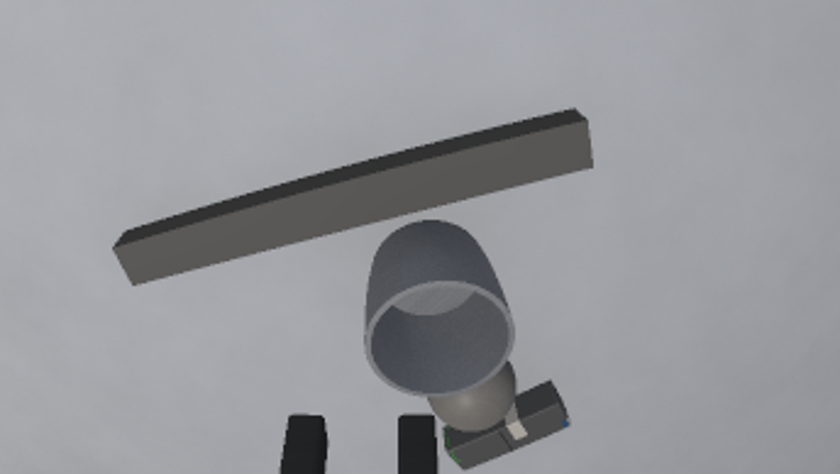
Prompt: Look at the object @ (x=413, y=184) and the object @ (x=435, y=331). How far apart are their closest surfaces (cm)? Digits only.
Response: 1.0

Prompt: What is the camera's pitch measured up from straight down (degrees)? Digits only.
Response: 30

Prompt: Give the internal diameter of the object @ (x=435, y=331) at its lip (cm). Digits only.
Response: 5.2

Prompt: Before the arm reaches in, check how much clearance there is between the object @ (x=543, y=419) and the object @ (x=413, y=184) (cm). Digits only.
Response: 12.3

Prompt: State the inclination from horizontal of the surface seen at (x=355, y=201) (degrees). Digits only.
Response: 0

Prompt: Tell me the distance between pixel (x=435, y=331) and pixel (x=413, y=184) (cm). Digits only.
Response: 7.4

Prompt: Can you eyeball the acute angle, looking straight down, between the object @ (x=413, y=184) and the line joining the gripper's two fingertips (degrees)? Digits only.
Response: 14

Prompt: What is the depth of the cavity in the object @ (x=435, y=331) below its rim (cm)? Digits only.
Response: 4.8

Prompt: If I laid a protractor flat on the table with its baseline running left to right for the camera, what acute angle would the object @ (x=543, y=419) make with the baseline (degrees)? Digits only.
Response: 29

